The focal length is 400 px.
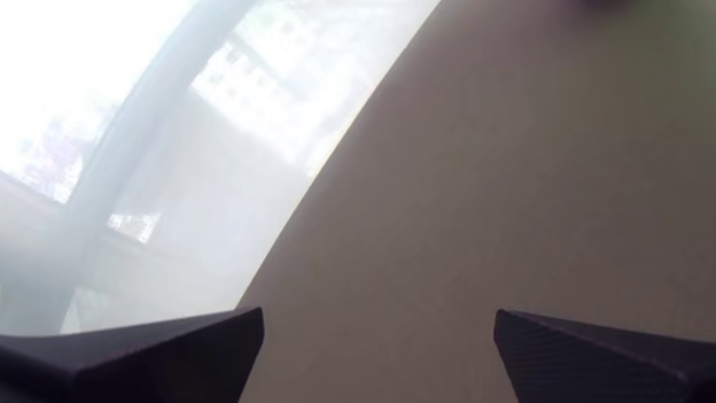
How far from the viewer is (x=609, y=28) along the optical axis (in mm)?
335

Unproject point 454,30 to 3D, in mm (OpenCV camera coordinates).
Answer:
(120, -218, 460)

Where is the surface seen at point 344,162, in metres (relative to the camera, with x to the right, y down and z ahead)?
(-0.015, -0.045, 0.458)

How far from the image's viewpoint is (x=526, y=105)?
35.6cm

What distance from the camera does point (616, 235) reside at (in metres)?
0.26

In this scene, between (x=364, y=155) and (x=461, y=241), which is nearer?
(x=461, y=241)

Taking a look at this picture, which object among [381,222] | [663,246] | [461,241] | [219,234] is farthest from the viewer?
[219,234]

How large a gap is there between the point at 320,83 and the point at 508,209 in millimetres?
387

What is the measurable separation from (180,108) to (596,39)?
1.657 feet

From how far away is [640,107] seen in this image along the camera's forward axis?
0.28 meters

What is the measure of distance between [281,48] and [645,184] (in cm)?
49.0

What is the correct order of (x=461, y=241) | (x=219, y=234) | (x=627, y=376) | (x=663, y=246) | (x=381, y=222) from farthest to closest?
1. (x=219, y=234)
2. (x=381, y=222)
3. (x=461, y=241)
4. (x=663, y=246)
5. (x=627, y=376)

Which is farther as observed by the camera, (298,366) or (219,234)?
(219,234)

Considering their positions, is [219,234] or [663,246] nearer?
[663,246]

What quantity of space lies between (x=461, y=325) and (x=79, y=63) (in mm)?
500

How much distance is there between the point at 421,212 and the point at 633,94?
0.24 metres

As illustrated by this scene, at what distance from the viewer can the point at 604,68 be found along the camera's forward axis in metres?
0.32

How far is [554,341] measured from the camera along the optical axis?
0.238 ft

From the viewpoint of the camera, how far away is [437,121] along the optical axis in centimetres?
40.8

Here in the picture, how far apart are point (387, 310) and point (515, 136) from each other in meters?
0.20

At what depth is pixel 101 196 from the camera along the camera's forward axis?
441mm

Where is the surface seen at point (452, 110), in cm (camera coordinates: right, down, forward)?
(9.9, -9.6, 40.3)

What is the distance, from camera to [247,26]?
496 millimetres
